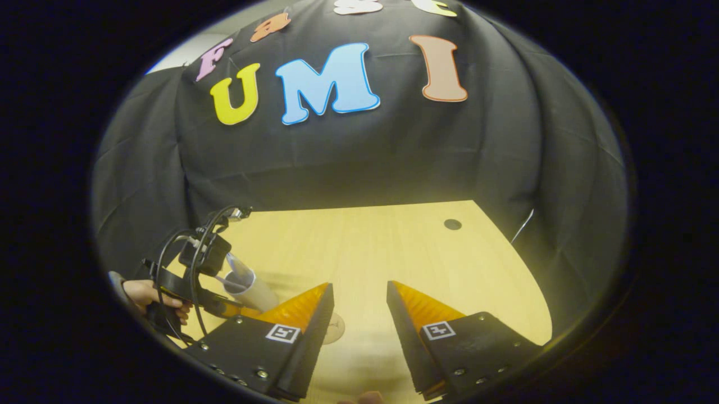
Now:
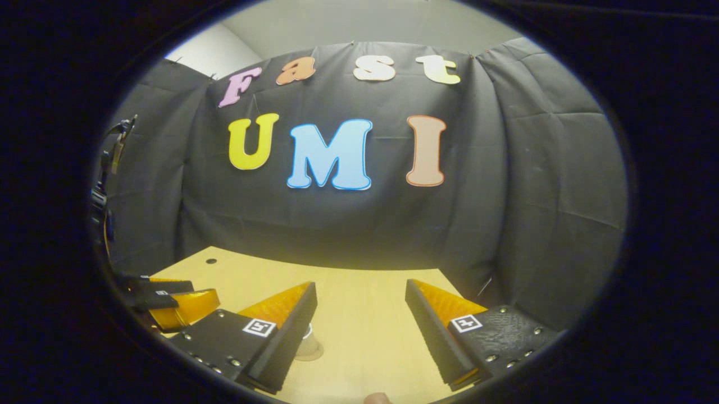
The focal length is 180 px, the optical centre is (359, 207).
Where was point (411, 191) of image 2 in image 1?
[431, 107]
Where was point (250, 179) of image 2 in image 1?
[243, 131]
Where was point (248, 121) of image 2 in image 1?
[229, 79]
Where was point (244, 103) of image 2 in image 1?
[221, 68]
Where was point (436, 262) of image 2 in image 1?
[470, 192]
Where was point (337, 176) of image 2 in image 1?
[337, 100]
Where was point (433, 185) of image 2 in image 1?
[456, 101]
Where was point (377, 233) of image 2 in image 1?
[398, 160]
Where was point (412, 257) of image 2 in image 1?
[442, 188]
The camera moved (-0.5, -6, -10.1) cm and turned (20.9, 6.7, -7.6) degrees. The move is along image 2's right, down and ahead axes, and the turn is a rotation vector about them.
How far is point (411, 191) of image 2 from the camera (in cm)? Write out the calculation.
In image 1: (431, 107)
Lens distortion: too large to triangulate
Depth by eye ≈ 62.2 cm
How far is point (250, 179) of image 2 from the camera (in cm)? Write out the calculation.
In image 1: (243, 131)
Lens distortion: too large to triangulate
Depth by eye ≈ 69.2 cm
